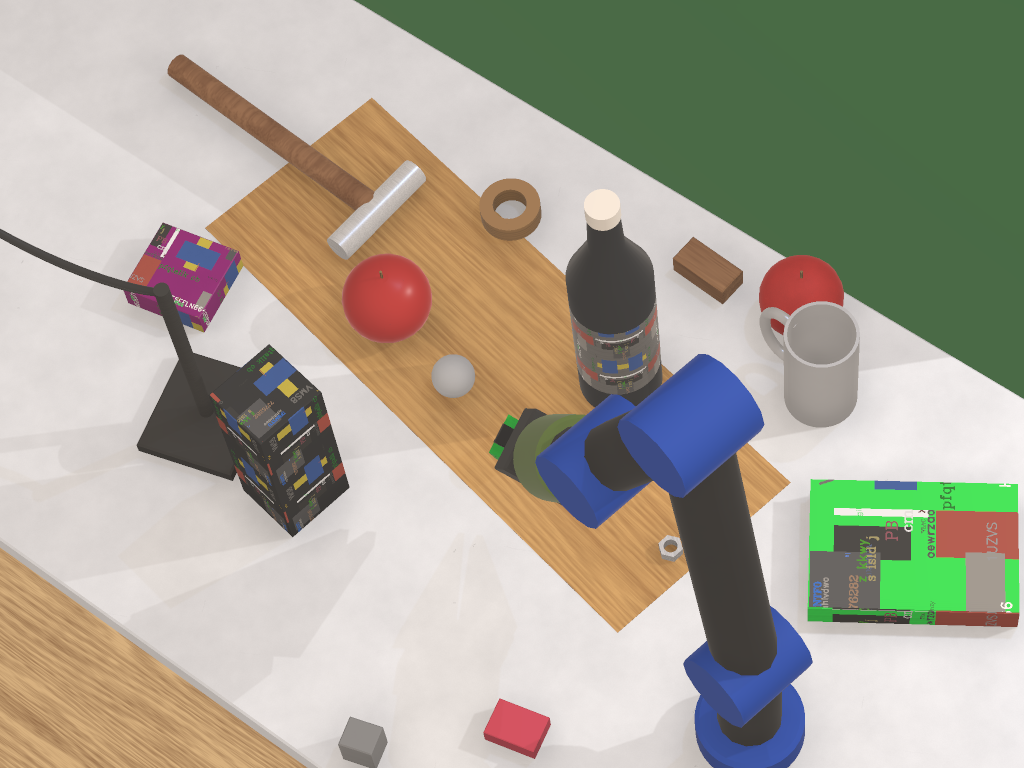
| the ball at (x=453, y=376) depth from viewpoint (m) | 2.68 |
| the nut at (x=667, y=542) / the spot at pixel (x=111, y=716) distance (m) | 1.07 |
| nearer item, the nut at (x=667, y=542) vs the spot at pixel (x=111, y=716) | nut at (x=667, y=542) |
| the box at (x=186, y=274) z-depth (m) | 2.76 |
